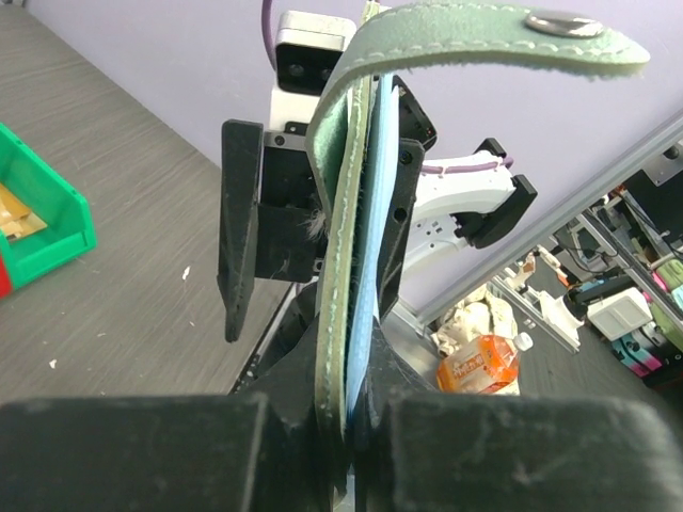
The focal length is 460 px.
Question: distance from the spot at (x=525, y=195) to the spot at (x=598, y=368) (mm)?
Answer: About 4451 millimetres.

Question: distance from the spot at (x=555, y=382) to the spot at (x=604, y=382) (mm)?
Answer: About 1020 millimetres.

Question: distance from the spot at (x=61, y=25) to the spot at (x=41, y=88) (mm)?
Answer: About 199 millimetres.

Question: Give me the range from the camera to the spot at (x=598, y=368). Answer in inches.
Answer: The camera is 167.0 inches from the spot at (x=598, y=368).

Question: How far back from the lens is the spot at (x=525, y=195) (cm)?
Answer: It's about 53.5 centimetres away.

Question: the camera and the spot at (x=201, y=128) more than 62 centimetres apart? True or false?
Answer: true

